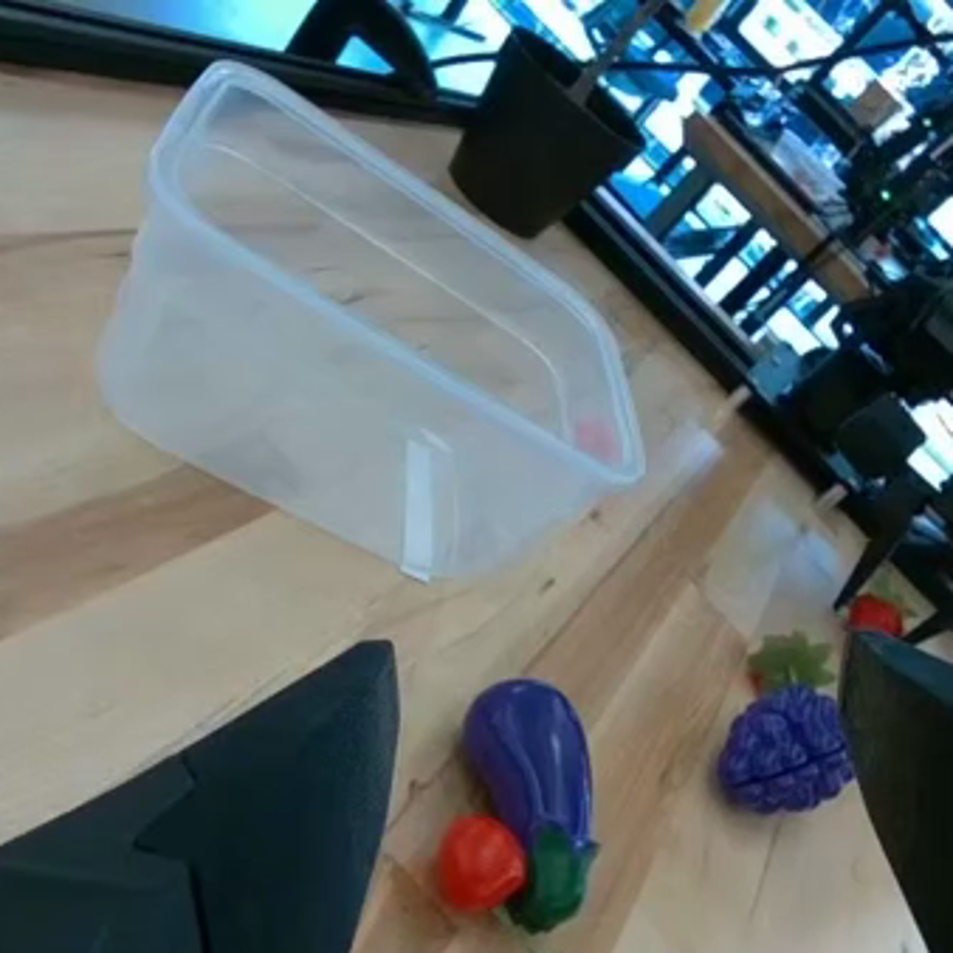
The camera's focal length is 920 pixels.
Looking at the image, does the eggplant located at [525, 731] sit to the right of the end effector?
no
How far away along the pointing direction is the eggplant from the gripper fingertips?
14.4 centimeters
Gripper-frame vertical error to the eggplant?
10.2 centimeters down
